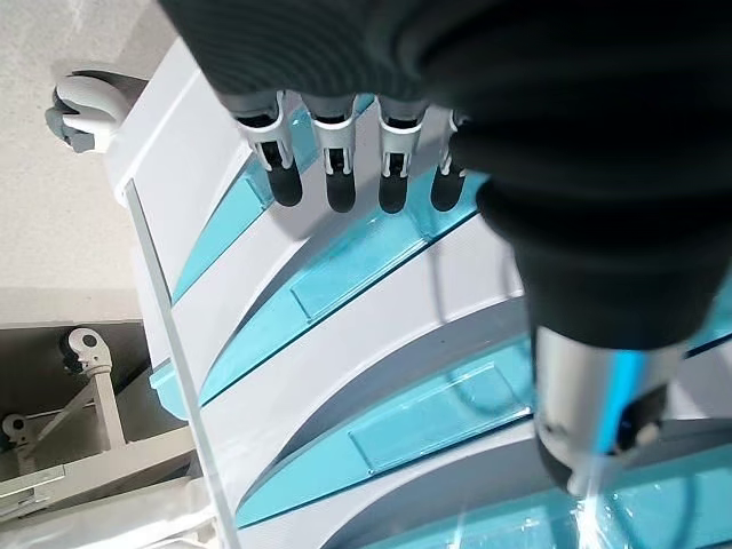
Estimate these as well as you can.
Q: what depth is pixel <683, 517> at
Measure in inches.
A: 5.1 inches.
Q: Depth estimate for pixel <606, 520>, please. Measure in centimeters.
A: 14.1 centimeters.
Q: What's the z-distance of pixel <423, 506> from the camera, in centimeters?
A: 18.5 centimeters.
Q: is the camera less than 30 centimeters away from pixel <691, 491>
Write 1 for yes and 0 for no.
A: 1
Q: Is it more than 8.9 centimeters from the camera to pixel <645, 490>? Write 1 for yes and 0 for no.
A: 1
